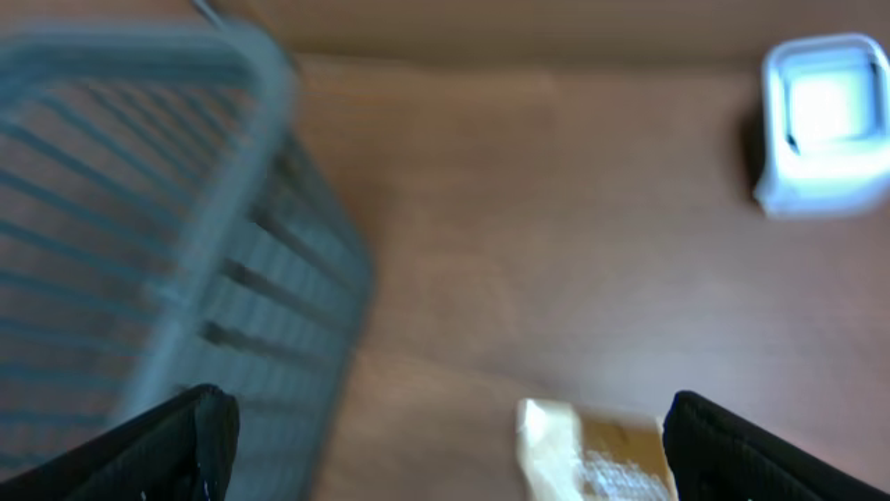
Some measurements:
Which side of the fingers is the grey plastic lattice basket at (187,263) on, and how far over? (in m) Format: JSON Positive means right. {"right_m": -0.123}
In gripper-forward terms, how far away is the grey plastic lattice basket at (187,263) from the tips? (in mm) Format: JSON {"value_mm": 119}
